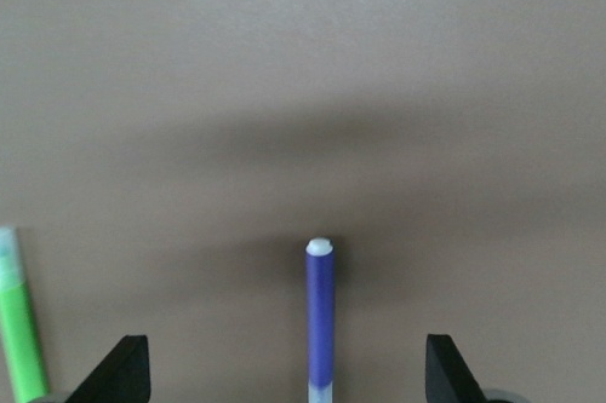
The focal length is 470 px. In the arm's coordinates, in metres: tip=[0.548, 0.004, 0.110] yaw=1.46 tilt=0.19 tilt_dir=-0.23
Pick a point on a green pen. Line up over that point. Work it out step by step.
Green pen: at (17, 323)
Where the gripper would land: (304, 221)
Gap right in the picture ≈ -0.177 m
Gap up in the picture ≈ -0.062 m
Picture right, in the arm's axes = (cos(yaw), sin(yaw)) = (cos(1.46), sin(1.46)) = (0.111, 0.994)
Picture up, in the arm's axes = (-sin(yaw), cos(yaw)) = (-0.994, 0.111)
Move = gap right × picture right + gap up × picture up = -0.177 × (0.111, 0.994) + (-0.062) × (-0.994, 0.111) = (0.042, -0.183) m
Target = tip + move = (0.548, 0.004) + (0.042, -0.183) = (0.590, -0.179) m
Length of the move = √(0.042² + (-0.183)²) = 0.188 m
Lined up before the move (within 0.02 m)? 0.188 ≥ 0.02, so no
